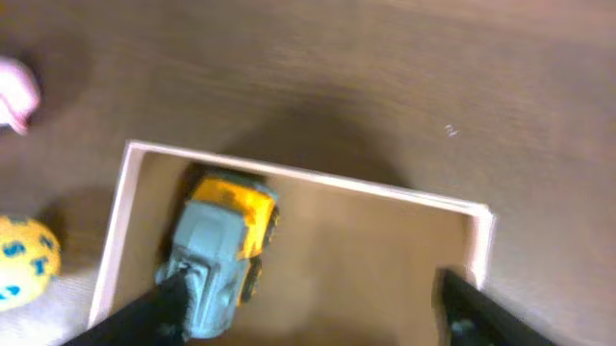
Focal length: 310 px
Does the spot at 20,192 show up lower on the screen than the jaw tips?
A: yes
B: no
B: no
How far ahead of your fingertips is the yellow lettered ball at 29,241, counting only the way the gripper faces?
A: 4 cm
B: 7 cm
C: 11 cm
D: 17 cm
C: 11 cm
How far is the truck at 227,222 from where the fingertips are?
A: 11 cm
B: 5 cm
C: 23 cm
A: 11 cm
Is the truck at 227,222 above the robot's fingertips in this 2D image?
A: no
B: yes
B: yes
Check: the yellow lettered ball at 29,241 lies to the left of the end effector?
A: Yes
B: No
A: Yes
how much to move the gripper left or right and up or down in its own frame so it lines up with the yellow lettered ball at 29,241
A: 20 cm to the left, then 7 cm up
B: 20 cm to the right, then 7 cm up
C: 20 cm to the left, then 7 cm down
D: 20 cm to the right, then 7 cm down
C: 20 cm to the left, then 7 cm down
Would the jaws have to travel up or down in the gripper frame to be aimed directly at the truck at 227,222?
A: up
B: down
B: down
